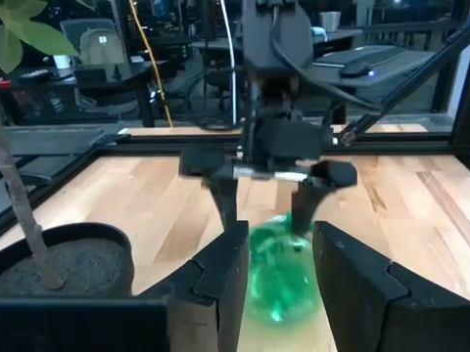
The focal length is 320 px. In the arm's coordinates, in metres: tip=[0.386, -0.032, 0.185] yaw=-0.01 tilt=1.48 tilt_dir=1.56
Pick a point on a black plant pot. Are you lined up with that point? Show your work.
Black plant pot: pixel (87, 244)
Where the gripper would land if it went straight down: below the picture
Offset right in the picture ≈ -0.161 m
Offset up in the picture ≈ 0.141 m
Picture right, in the arm's axes = (cos(yaw), sin(yaw)) = (cos(-0.01), sin(-0.01)) = (1.000, -0.010)
Picture up, in the arm's axes = (-sin(yaw), cos(yaw)) = (0.010, 1.000)
Move = offset right × picture right + offset up × picture up = -0.161 × (1.000, -0.010) + 0.141 × (0.010, 1.000) = (-0.160, 0.143) m
New position = tip + move = (0.386, -0.032) + (-0.160, 0.143) = (0.226, 0.111) m
Length of the move = √((-0.160)² + 0.143²) = 0.215 m
Lined up (within 0.02 m)? 0.215 ≥ 0.02, so no
